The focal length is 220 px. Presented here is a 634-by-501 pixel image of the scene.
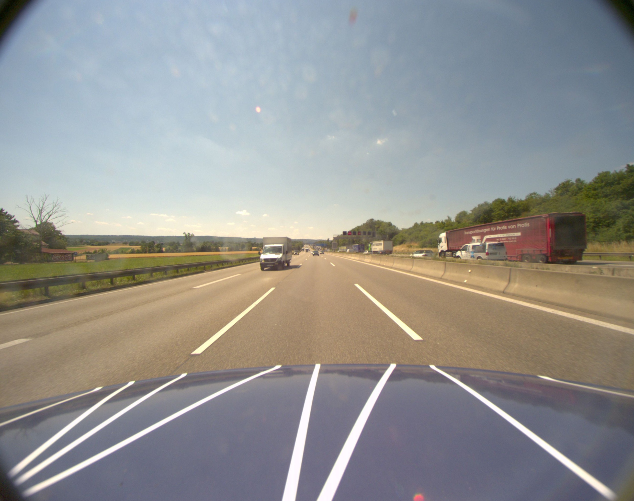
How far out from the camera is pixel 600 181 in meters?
32.3

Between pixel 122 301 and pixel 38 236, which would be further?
pixel 38 236

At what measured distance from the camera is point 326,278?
12.8 meters

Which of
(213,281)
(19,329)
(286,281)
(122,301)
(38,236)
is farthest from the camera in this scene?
(38,236)

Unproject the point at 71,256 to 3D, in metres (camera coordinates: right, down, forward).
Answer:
(-62.39, 0.96, 56.32)

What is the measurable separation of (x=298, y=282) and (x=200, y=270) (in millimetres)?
11943

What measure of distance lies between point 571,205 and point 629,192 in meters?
9.04

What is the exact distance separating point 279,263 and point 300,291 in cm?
989

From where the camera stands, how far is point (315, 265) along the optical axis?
24.1 metres

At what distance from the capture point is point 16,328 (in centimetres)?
558

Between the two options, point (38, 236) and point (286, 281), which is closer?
point (286, 281)

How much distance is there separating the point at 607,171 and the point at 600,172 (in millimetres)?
615

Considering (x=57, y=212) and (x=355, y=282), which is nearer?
(x=355, y=282)

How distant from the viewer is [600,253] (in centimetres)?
2075

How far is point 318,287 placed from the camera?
10100 mm

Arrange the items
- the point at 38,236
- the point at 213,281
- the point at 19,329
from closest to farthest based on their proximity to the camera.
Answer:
the point at 19,329
the point at 213,281
the point at 38,236

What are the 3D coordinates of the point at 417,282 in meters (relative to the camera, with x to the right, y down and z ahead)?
(4.71, 1.40, 10.54)

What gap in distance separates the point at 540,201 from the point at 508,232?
38114mm

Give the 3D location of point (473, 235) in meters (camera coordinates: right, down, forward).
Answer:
(18.33, -2.05, 26.23)

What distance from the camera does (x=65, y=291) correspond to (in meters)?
9.37

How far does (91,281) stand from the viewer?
9.84 m

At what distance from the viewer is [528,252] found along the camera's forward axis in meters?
19.4

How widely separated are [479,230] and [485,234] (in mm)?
1058
